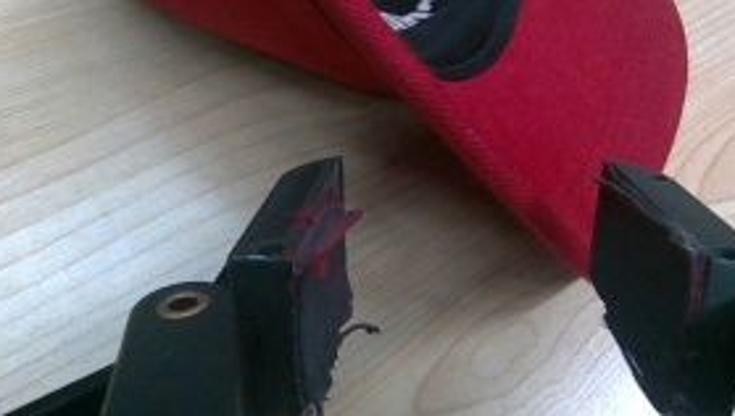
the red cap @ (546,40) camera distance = 0.194m
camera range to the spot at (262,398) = 0.082m
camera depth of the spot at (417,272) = 0.180m
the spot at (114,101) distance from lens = 0.196m
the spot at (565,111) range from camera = 0.185m
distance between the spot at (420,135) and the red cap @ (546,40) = 0.056m
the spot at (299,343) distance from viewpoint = 0.080m
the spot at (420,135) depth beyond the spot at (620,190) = 0.109m
